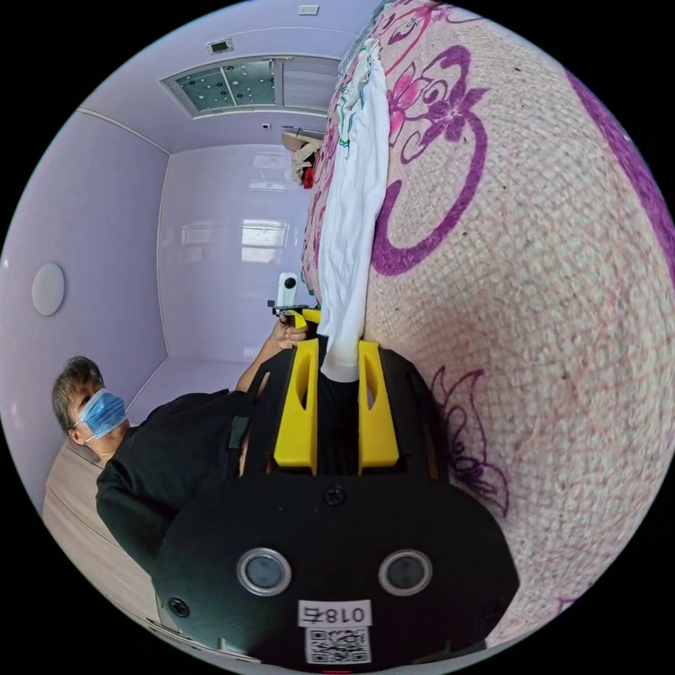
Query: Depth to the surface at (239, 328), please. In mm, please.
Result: 2650 mm
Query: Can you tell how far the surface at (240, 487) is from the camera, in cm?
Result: 4.5 cm
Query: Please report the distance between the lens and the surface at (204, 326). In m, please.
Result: 2.536 m
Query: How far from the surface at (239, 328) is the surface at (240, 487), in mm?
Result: 2977 mm
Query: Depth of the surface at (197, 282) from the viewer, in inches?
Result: 88.1 in
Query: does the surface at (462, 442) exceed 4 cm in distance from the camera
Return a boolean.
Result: true
